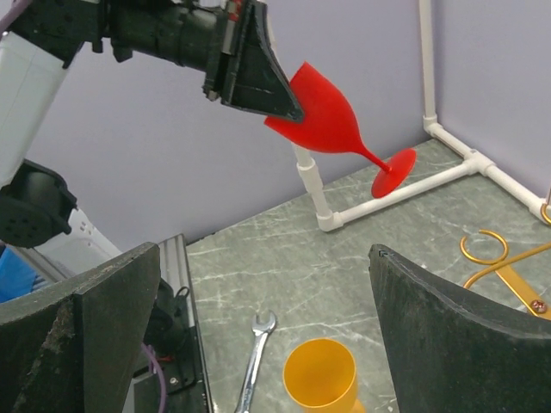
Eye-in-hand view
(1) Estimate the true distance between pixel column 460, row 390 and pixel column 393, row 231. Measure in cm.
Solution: I'd say 71.8 cm.
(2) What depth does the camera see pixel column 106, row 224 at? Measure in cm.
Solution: Roughly 86.6 cm from the viewpoint.
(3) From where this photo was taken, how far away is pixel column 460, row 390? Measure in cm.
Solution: Close to 7.5 cm.
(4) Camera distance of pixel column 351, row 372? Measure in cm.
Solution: 44.8 cm or so.
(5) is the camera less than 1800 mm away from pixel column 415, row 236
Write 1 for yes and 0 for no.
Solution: 1
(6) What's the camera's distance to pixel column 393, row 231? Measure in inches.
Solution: I'd estimate 30.0 in.
